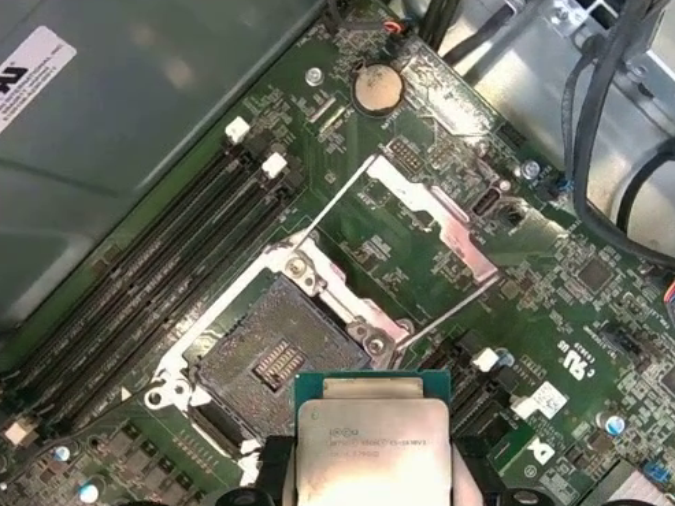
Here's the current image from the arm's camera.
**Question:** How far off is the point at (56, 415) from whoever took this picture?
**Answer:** 9.0 in

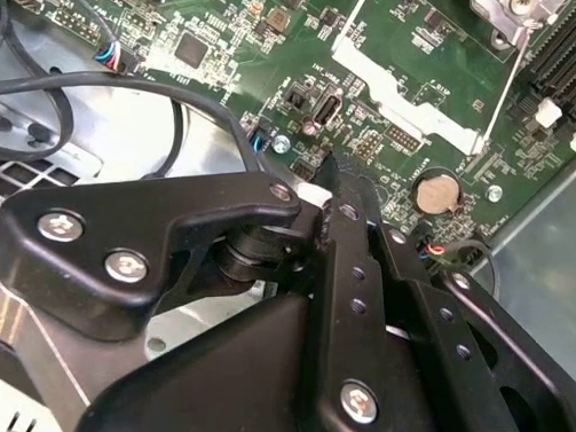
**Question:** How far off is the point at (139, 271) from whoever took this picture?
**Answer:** 2.8 in

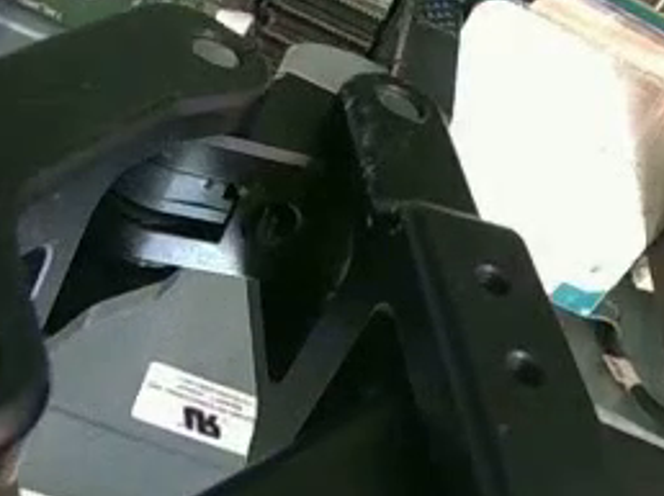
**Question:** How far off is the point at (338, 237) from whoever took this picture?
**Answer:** 4.2 in

